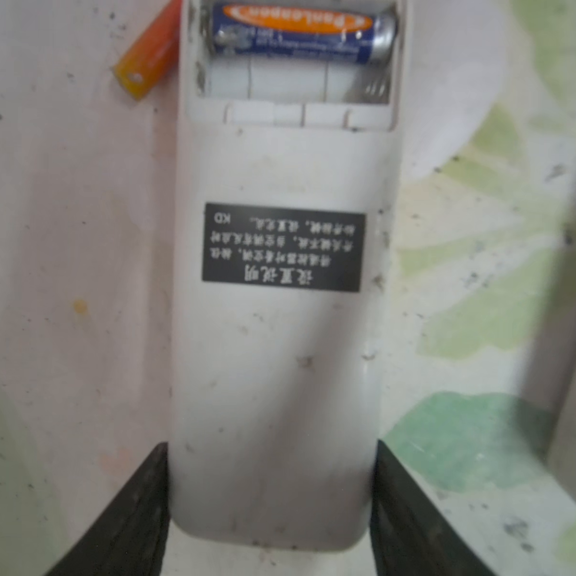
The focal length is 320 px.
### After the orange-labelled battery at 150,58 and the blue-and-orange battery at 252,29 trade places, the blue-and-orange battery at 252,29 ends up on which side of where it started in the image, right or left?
left

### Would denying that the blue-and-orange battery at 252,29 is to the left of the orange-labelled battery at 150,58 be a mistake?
no

